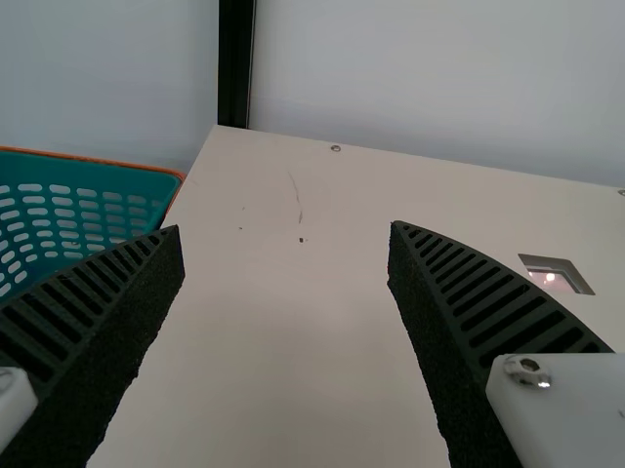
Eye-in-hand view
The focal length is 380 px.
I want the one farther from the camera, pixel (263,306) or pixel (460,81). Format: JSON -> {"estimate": "pixel (460,81)"}
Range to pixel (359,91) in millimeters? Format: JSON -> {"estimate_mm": 535}
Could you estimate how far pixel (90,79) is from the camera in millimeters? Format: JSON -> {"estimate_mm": 537}
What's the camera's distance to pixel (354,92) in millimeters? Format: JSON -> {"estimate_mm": 536}
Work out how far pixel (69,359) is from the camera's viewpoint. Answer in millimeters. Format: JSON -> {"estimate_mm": 75}
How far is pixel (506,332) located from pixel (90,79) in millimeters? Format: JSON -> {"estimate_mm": 625}
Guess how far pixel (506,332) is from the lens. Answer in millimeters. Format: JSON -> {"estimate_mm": 81}
